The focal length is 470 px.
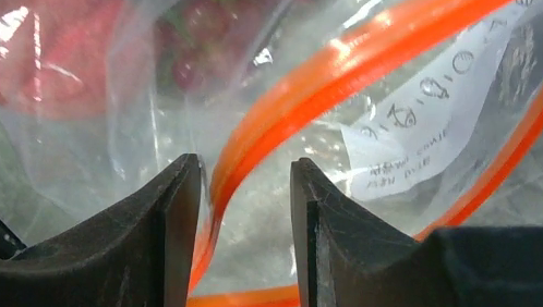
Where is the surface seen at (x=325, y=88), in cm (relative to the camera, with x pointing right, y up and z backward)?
(1.1, 1.4, -10.0)

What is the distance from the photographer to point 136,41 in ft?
0.616

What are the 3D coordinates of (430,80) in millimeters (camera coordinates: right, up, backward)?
(68, 32, -202)

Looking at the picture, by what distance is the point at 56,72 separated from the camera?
7.03 inches

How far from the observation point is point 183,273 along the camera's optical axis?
129 millimetres

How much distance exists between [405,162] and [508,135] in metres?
0.043

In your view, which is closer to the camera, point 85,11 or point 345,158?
point 85,11

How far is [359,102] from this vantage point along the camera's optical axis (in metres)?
0.214

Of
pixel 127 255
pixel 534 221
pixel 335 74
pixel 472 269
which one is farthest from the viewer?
pixel 534 221

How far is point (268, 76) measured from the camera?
0.694ft

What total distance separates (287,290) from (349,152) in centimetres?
7.0

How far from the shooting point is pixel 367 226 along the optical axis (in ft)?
0.294

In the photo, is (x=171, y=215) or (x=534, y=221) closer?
(x=171, y=215)

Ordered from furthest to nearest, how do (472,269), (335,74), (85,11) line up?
(85,11) > (335,74) > (472,269)

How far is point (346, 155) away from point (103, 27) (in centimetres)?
11.8

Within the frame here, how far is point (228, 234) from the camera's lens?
0.247m

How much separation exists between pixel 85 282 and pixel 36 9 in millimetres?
147

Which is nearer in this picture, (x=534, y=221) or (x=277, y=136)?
(x=277, y=136)

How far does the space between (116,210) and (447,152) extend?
0.150 metres

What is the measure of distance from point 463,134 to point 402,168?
0.096 feet

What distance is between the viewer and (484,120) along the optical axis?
0.648 feet

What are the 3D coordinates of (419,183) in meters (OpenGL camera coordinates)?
(0.064, -0.013, -0.210)

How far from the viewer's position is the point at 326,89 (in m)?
0.100
